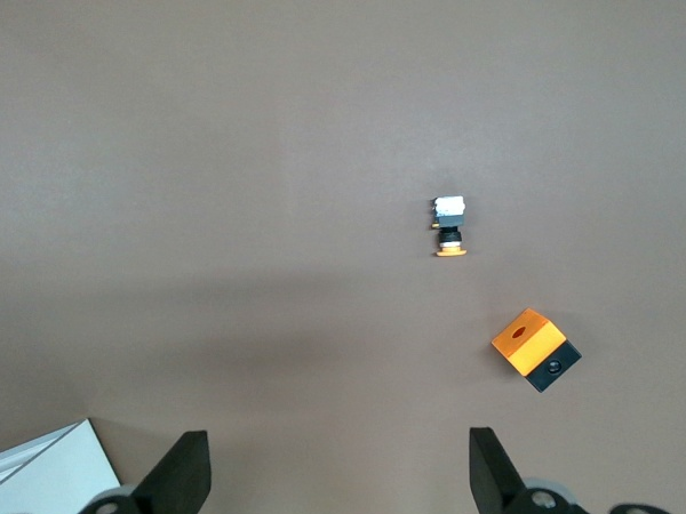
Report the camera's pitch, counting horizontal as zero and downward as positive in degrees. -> 83
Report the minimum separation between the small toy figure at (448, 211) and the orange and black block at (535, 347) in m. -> 0.116
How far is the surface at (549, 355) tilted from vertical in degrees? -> 87
